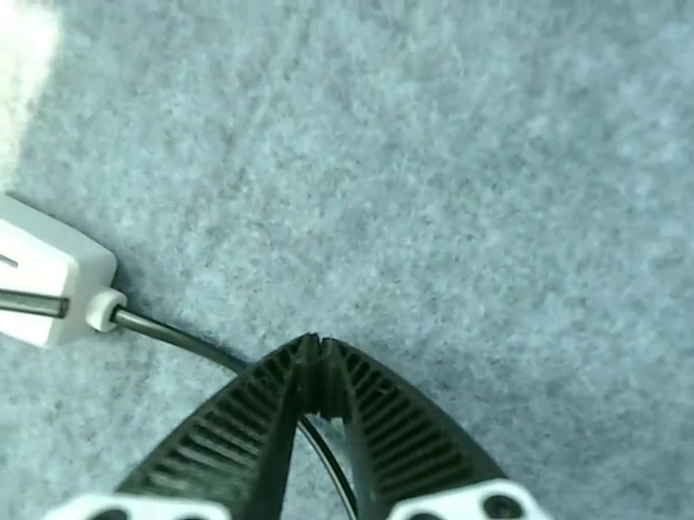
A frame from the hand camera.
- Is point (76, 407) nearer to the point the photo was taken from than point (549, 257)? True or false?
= False.
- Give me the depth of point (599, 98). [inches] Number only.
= 4.5
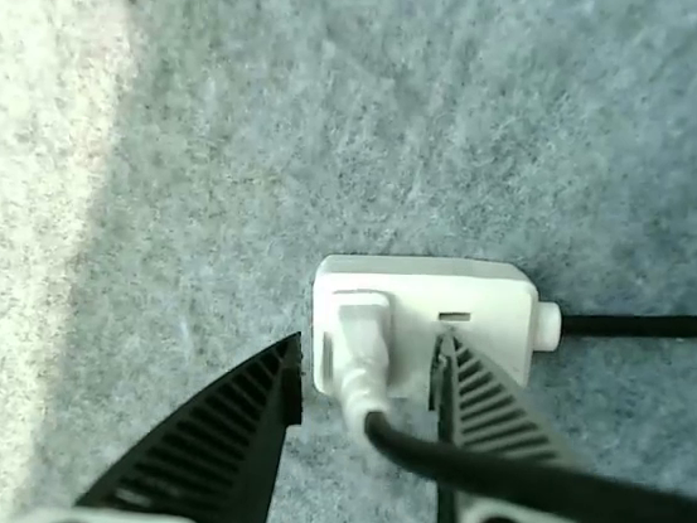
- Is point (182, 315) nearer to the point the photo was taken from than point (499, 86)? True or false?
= False.
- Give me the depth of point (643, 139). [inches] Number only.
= 6.3
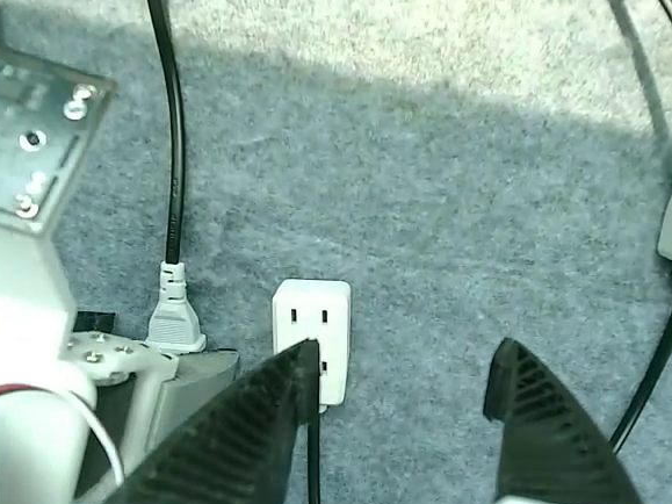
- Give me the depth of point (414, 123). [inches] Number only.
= 8.3
